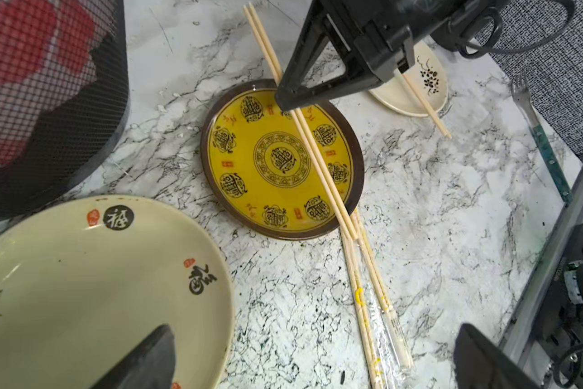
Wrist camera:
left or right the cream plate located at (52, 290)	Left
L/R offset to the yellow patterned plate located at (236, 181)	Left by 6.0 centimetres
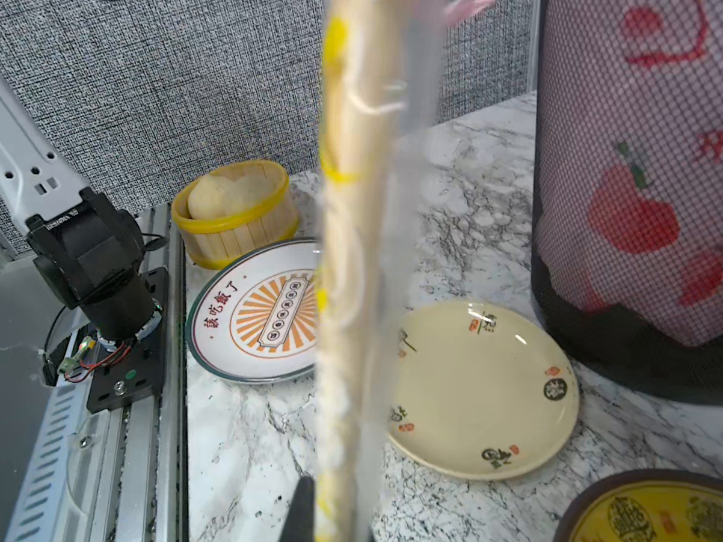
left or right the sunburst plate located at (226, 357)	Left
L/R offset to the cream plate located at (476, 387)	Right by 11.6 centimetres
